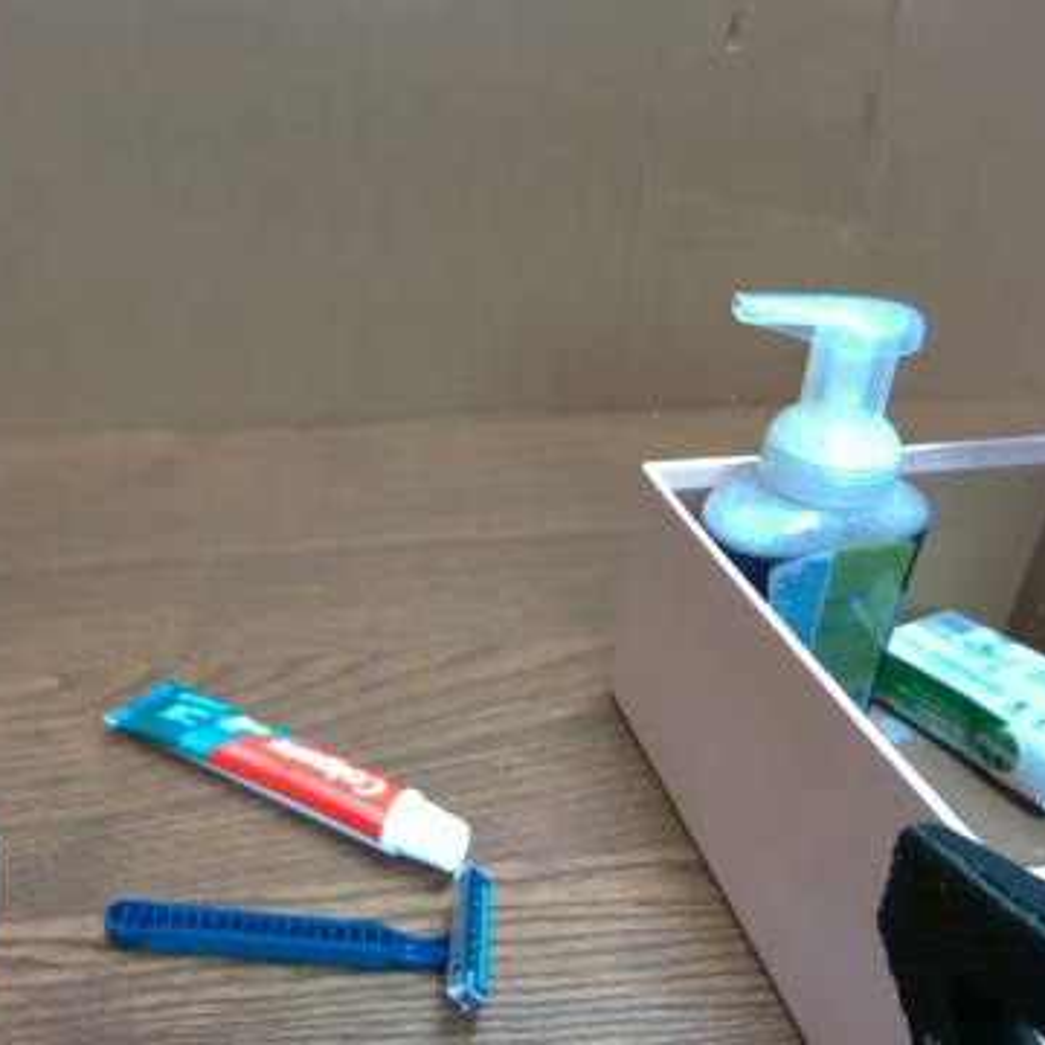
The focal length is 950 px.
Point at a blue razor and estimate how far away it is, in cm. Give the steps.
Location: (149, 927)
Endpoints: (105, 923), (488, 938)
Apparent size = √((488 - 105)² + (938 - 923)²) = 383 px
Actual size ≈ 11.1 cm
Depth = focal length · actual size / apparent size = 950 · 11.1 / 383 = 27.5 cm
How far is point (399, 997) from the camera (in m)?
0.27
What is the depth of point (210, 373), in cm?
59.1
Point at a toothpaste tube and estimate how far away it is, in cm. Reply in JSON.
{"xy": [181, 721], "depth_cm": 34.7}
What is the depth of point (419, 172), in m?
0.55
